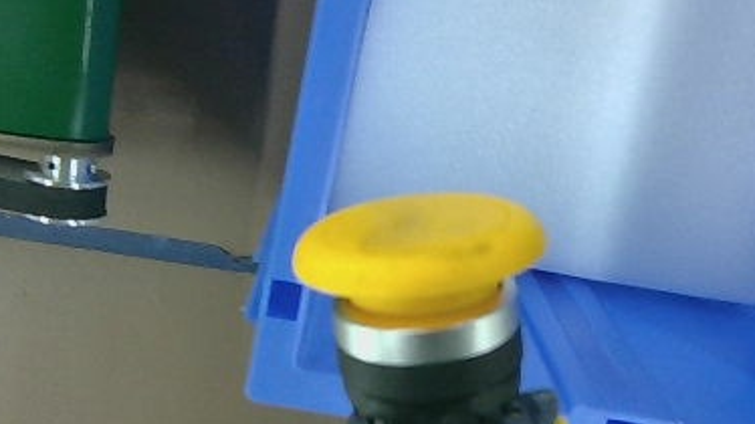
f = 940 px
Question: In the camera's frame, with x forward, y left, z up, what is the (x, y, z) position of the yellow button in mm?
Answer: (144, -4, -8)

